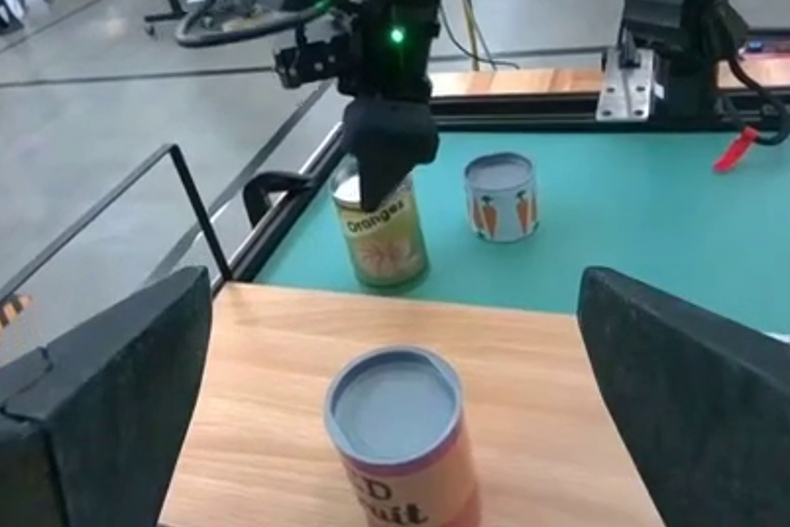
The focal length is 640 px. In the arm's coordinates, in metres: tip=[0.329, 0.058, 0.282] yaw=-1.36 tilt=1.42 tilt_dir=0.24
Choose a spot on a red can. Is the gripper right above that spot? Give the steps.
Red can: at (392, 433)
Going straight down, the gripper lands: below the picture
Offset right in the picture ≈ -0.022 m
Offset up in the picture ≈ 0.113 m
Picture right, in the arm's axes = (cos(yaw), sin(yaw)) = (cos(-1.36), sin(-1.36)) = (0.209, -0.978)
Picture up, in the arm's axes = (-sin(yaw), cos(yaw)) = (0.978, 0.209)
Move = offset right · picture right + offset up · picture up = -0.022 · (0.209, -0.978) + 0.113 · (0.978, 0.209) = (0.106, 0.045) m
Target = tip + move = (0.329, 0.058) + (0.106, 0.045) = (0.435, 0.103) m
Length of the move = √(0.106² + 0.045²) = 0.115 m
Lined up (within 0.02 m)? 0.115 ≥ 0.02, so no
